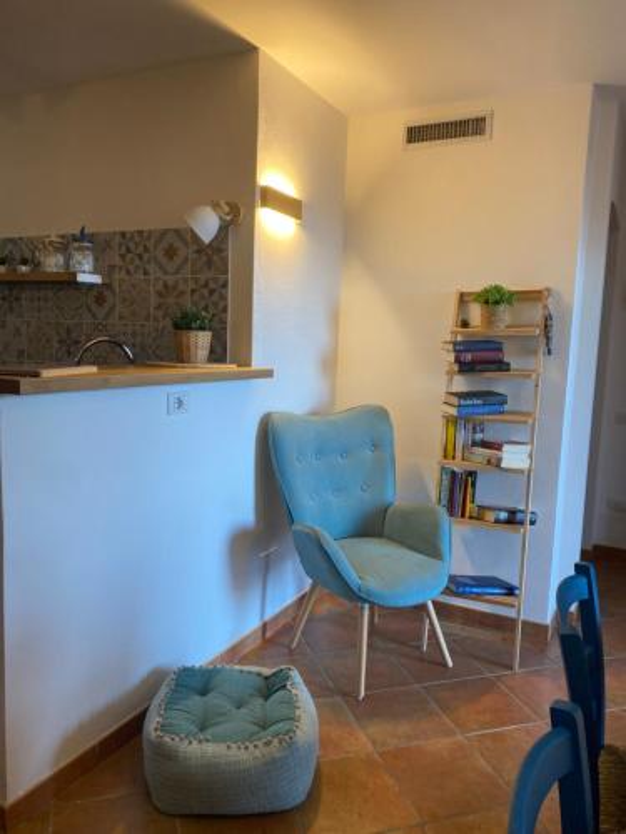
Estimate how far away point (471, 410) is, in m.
2.641
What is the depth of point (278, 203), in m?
2.494
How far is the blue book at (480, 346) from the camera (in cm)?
267.2
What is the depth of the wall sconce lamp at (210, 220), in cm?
231.8
